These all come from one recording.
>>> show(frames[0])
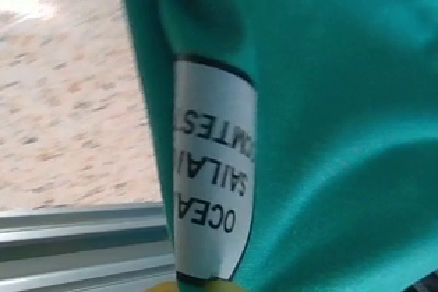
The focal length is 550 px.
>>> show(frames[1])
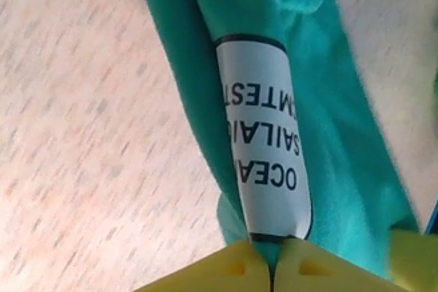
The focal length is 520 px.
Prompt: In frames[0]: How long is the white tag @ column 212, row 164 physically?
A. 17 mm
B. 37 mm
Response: B.

